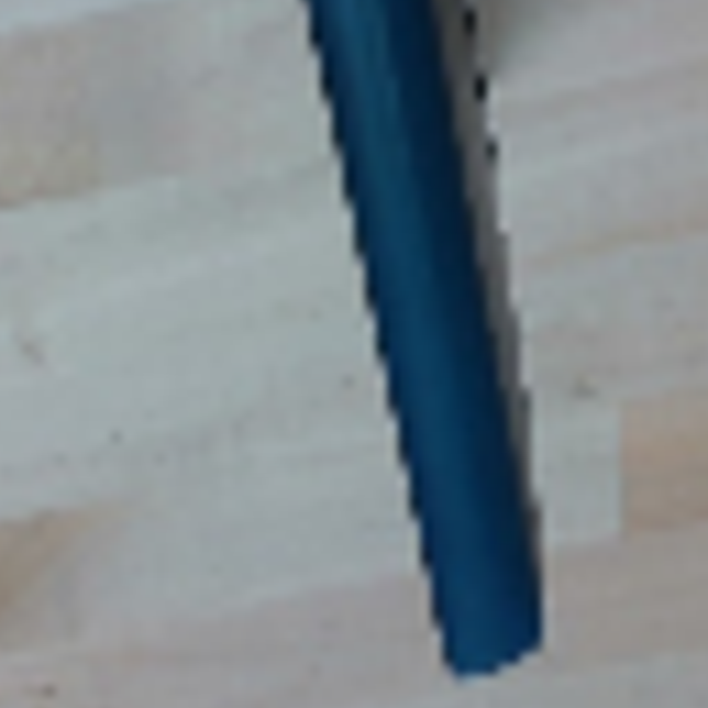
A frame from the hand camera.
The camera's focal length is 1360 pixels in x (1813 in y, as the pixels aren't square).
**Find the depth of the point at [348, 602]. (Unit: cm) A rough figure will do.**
approximately 40 centimetres

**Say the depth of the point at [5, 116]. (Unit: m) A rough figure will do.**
approximately 0.34 metres

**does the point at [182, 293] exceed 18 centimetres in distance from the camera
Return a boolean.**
true

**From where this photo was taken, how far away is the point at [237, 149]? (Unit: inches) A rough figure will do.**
approximately 14 inches

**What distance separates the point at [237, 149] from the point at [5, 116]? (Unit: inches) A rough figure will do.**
approximately 2 inches

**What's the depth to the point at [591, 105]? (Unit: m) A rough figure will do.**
approximately 0.34 metres

